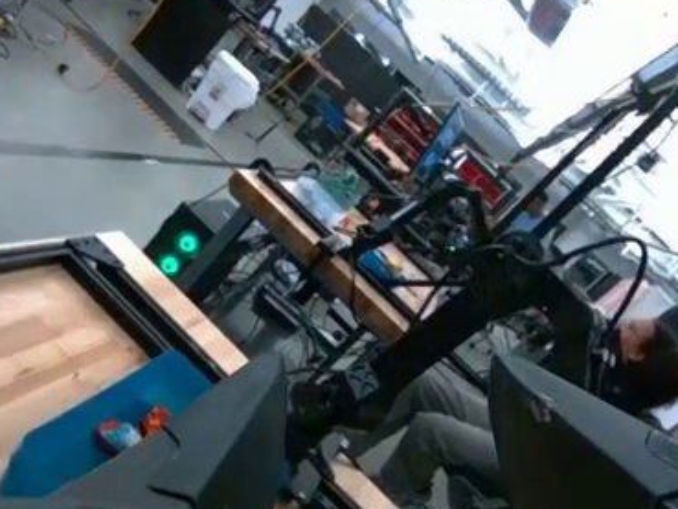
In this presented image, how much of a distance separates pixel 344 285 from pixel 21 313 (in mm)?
1192

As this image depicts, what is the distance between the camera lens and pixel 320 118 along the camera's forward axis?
5613mm

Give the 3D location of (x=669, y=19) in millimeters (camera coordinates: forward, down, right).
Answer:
(4350, -1700, 2396)

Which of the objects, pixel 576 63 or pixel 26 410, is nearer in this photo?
pixel 26 410

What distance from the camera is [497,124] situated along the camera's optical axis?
5429mm

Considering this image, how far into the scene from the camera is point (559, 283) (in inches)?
23.10

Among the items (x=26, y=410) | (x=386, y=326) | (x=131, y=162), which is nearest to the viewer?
(x=26, y=410)

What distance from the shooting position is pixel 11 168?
8.662ft

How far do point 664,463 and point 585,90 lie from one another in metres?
5.749

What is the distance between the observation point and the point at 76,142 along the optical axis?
10.993 ft

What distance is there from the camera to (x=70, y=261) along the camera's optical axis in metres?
0.750

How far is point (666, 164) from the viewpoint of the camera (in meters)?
4.943

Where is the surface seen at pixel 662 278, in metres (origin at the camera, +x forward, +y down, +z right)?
(5.062, 0.207, 2.769)

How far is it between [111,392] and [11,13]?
438.7 centimetres

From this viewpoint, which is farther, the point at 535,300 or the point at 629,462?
the point at 535,300

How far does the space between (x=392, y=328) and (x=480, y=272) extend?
3.639 ft

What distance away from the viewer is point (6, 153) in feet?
8.860

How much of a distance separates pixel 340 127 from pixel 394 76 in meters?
0.669

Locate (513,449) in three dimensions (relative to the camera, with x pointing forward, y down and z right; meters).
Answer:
(0.093, 0.031, 0.028)

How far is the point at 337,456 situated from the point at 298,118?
5047 millimetres

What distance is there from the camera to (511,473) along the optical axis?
0.094m

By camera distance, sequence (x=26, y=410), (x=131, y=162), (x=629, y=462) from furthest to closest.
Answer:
(x=131, y=162)
(x=26, y=410)
(x=629, y=462)

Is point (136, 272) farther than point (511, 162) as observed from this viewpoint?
No
